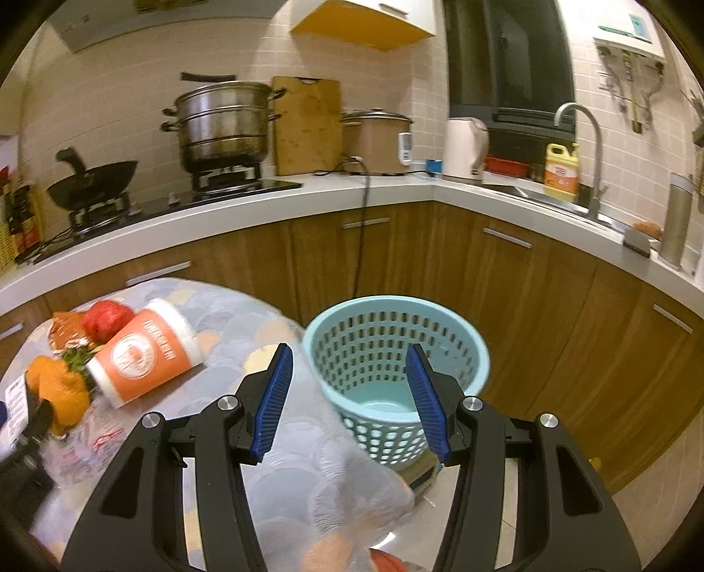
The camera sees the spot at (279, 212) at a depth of 20.8 inches.
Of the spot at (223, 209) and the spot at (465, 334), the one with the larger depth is the spot at (223, 209).
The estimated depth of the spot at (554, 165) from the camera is 29.6 inches.
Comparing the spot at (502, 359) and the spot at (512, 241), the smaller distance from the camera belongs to the spot at (512, 241).
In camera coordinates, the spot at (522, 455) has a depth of 2.4 inches.
